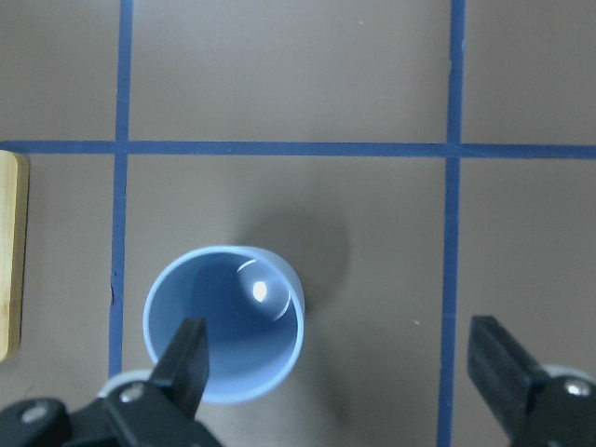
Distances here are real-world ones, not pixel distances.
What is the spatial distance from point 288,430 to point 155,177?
205 mm

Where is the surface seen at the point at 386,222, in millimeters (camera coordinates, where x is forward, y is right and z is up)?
(303, 56, 0)

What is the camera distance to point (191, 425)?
82mm

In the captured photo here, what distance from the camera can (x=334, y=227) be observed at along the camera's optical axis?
0.305 meters

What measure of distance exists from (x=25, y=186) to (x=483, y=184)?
12.91 inches

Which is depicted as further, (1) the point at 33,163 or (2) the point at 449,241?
(1) the point at 33,163

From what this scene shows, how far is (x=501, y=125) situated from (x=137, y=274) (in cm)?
27.6

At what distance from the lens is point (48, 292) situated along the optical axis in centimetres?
32.1

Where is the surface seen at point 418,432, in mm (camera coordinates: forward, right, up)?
(303, 79, -147)

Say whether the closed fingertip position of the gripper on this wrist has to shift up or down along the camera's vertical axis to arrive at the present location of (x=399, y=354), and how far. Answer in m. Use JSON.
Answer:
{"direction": "down", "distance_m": 0.054}

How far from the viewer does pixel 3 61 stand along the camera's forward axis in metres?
0.322

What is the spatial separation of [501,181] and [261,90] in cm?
17.7

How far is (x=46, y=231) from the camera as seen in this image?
0.320 m

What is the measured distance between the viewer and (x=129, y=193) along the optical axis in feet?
1.035

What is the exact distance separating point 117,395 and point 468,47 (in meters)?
0.298

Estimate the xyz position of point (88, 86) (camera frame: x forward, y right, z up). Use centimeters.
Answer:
(31.7, -15.8, 9.9)

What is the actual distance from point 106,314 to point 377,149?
0.750 feet

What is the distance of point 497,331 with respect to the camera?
0.424ft

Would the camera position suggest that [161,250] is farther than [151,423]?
Yes

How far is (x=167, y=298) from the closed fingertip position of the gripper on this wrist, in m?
0.100

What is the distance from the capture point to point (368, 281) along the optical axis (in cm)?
30.4

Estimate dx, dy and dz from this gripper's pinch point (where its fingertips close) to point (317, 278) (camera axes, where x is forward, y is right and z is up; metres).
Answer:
(0.147, -0.003, -0.001)

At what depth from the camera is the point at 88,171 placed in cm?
31.7

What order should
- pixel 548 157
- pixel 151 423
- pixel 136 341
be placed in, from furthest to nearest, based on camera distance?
1. pixel 136 341
2. pixel 548 157
3. pixel 151 423

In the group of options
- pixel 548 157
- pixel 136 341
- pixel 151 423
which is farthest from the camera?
pixel 136 341

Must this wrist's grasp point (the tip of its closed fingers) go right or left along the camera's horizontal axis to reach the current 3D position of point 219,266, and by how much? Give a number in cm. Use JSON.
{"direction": "left", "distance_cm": 6.9}
